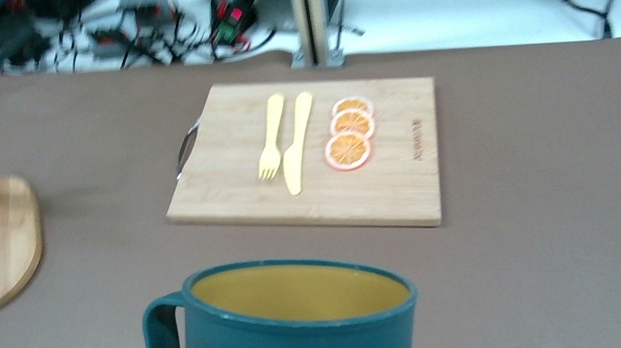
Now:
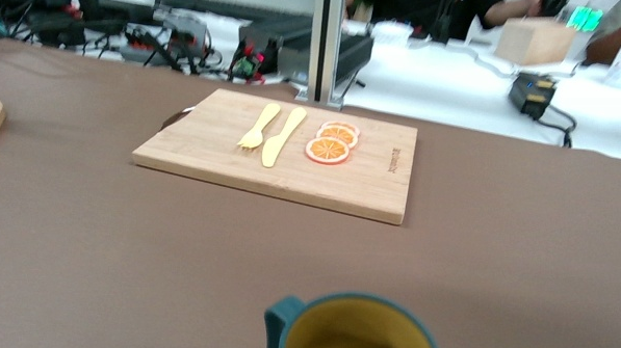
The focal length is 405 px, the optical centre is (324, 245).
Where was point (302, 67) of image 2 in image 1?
[285, 12]
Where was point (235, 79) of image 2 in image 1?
[219, 51]
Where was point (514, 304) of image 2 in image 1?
[562, 299]
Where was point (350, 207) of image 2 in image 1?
[386, 222]
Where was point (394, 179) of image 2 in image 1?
[422, 169]
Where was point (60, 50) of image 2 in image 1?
[35, 72]
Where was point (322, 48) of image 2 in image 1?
[307, 9]
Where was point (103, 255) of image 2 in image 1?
hidden
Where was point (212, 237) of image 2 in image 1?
hidden
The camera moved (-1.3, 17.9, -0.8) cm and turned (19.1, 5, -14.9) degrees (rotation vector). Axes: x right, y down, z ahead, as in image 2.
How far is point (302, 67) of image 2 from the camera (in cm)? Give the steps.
In image 1: (285, 12)
Lens distortion: small
Without the rotation = (285, 12) rotated by (-19.1, -5, 14.9) degrees = (294, 160)
Disparity in y = 160 - 67 = 93 px
Pixels from centre = 160 - 245 = -85 px
Depth = (focal length * move down - pixels from centre * move ahead) / disparity = (405 * 17.9 - (-85) * (-0.8)) / 93 = (7249.5 - 68) / 93 = 7181.5 / 93 = 77.2 cm
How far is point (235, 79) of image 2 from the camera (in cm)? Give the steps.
In image 1: (219, 51)
Lens distortion: small
Without the rotation = (219, 51) rotated by (-19.1, -5, 14.9) degrees = (226, 173)
Disparity in y = 173 - 79 = 94 px
Pixels from centre = 173 - 245 = -72 px
Depth = (focal length * move down - pixels from centre * move ahead) / disparity = (405 * 17.9 - (-72) * (-0.8)) / 94 = (7249.5 - 57.6) / 94 = 7191.9 / 94 = 76.5 cm
